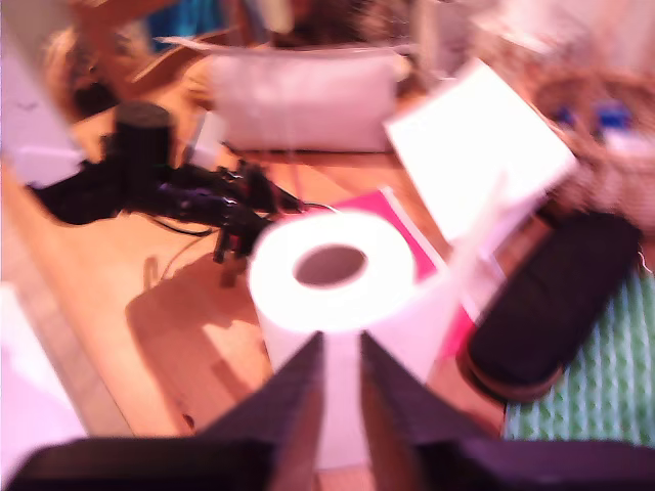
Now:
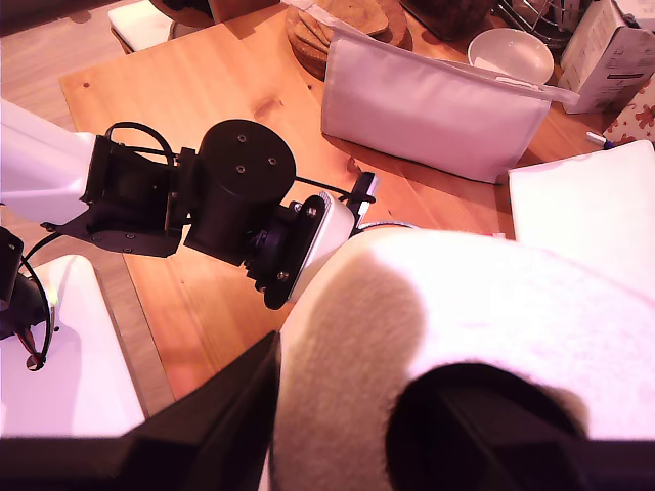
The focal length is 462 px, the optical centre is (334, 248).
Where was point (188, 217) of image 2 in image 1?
moved
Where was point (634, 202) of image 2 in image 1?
[487, 102]
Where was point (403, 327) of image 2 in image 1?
moved
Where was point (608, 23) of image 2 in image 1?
[429, 6]
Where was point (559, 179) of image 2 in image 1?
[427, 114]
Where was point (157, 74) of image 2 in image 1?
hidden
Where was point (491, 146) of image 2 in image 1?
[366, 109]
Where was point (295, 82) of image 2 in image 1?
hidden
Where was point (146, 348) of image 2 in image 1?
[75, 348]
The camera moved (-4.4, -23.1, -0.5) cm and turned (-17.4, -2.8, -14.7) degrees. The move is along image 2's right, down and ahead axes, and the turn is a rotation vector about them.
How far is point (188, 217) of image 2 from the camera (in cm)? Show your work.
Match in image 1: it moved, so can't triangulate
Estimated depth ≈ 32.7 cm
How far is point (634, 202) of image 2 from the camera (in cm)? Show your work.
Match in image 1: (487, 102)
Lens distortion: small
With the camera's turn undone = (487, 102) rotated by (17.4, 2.8, 14.7) degrees = (595, -20)
Shift in y = -20 - 202 = -222 px
Pixels from centre = -20 - 248 = -268 px
Depth = (focal length · move down - pixels from centre · move ahead) / shift = (462 · (-23.1) - (-268) · (-0.5)) / (-222) = (-10672.2 - 134) / (-222) = -10806.2 / (-222) = 48.7 cm
